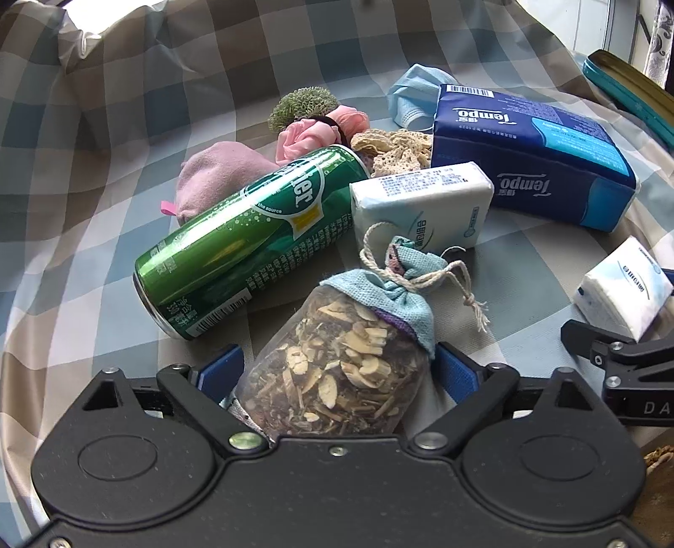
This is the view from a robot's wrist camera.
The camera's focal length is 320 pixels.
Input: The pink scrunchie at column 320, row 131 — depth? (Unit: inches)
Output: Around 8.0 inches.
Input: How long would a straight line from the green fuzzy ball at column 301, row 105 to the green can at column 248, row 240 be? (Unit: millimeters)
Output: Around 148 millimeters.
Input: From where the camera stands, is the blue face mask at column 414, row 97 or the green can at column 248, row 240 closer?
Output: The green can.
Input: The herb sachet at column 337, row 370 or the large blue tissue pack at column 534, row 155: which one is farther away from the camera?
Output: The large blue tissue pack.
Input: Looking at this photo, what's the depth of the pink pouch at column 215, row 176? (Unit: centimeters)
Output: Around 18.1 centimeters.
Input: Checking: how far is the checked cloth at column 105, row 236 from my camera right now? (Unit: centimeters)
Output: Around 24.2 centimeters.
